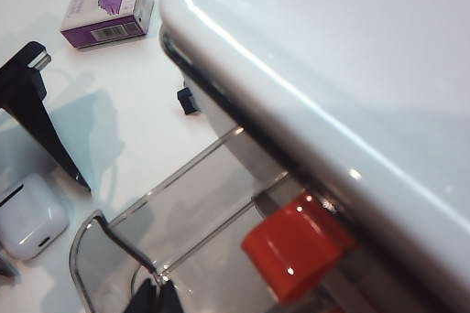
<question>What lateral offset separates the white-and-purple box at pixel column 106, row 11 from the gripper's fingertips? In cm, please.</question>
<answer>8 centimetres left</answer>
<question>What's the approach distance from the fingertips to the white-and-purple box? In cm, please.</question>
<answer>30 centimetres</answer>
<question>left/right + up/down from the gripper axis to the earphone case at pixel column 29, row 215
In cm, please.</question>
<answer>10 centimetres left, 10 centimetres down</answer>
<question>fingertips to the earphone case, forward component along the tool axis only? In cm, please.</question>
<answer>13 centimetres</answer>
